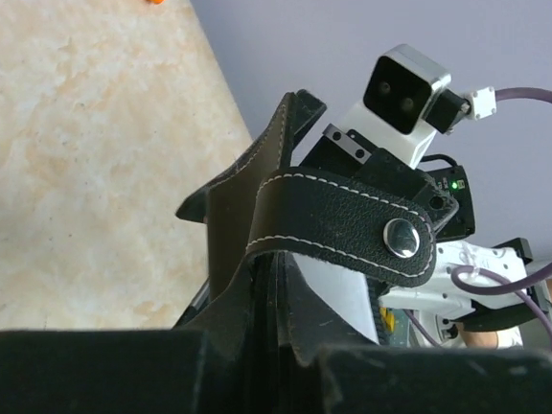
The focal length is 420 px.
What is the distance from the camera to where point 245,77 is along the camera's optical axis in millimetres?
727

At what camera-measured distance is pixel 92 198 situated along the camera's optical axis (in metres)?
0.40

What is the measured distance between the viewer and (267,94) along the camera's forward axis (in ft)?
2.40

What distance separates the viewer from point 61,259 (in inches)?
13.92

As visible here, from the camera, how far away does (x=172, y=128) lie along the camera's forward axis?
53.2cm

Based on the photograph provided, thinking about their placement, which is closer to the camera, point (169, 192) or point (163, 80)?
point (169, 192)

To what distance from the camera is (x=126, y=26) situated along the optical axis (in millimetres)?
497

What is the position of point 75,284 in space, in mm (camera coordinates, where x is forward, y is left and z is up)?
(360, 177, -68)

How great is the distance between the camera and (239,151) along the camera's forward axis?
0.67m

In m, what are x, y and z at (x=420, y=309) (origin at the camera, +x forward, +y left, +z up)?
(0.516, -0.179, -0.127)

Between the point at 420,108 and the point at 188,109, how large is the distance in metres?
0.38

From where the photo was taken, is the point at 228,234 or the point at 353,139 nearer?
the point at 228,234

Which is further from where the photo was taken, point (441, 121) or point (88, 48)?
point (88, 48)

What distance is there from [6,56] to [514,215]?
741 mm

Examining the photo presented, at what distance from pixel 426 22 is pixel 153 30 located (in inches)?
15.29

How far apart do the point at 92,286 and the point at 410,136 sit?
0.986 ft

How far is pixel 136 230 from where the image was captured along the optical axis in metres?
0.44
